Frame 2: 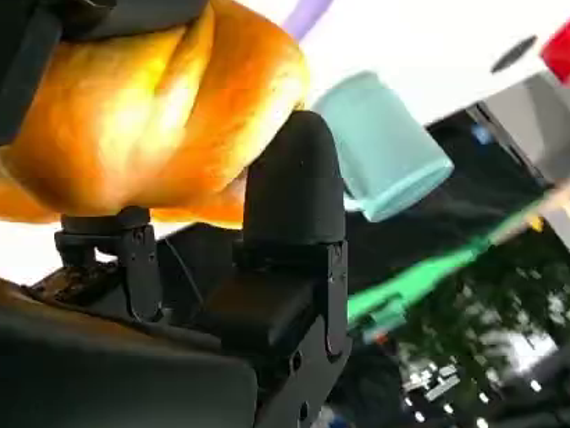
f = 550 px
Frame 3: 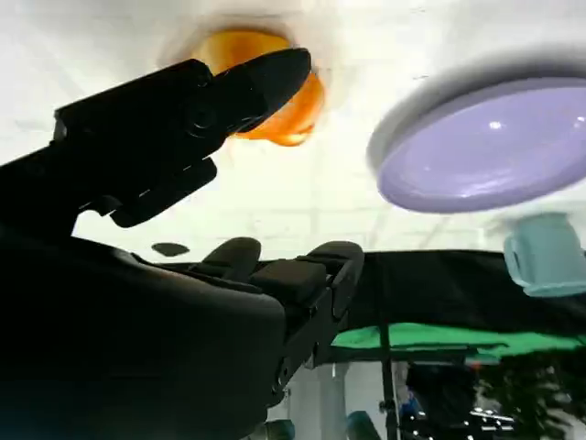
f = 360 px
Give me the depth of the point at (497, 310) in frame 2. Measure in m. approximately 3.850 metres
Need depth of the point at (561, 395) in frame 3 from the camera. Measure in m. approximately 3.471 metres
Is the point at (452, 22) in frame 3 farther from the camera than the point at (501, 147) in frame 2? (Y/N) N
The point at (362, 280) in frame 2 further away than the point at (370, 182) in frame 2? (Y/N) Y
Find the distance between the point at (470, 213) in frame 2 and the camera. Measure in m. approximately 1.003 metres
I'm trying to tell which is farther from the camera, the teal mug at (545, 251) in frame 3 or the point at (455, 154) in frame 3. the teal mug at (545, 251) in frame 3
